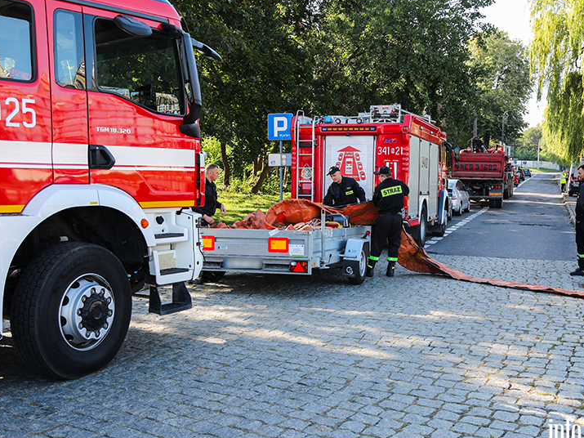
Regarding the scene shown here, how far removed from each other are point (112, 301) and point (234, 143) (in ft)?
46.6

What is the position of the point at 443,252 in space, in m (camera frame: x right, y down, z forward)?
(3.38, 0.74, 13.50)

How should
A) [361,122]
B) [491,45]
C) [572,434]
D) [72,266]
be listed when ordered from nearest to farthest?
[572,434], [72,266], [361,122], [491,45]

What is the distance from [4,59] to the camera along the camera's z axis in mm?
4403

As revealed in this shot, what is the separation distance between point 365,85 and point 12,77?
19.9 metres

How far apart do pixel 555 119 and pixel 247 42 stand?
1412cm

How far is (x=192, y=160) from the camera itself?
5843 mm

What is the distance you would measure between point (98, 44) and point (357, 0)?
68.1ft

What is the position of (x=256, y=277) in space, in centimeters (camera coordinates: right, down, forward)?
(-56, 93, 967)

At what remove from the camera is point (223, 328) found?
6.45 meters

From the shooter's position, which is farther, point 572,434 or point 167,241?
point 167,241

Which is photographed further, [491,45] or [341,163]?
[491,45]

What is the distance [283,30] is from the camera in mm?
19900

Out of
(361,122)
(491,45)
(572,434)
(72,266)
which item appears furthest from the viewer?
(491,45)

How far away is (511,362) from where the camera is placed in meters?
5.32

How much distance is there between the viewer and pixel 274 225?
8988 mm

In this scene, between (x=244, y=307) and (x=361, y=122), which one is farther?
(x=361, y=122)

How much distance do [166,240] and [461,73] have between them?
20.0m

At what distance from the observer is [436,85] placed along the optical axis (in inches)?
924

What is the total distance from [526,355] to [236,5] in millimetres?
11944

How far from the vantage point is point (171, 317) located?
273 inches

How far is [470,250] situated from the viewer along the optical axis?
45.3 feet

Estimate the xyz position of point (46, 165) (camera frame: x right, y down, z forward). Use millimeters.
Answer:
(-1835, -399, 4595)
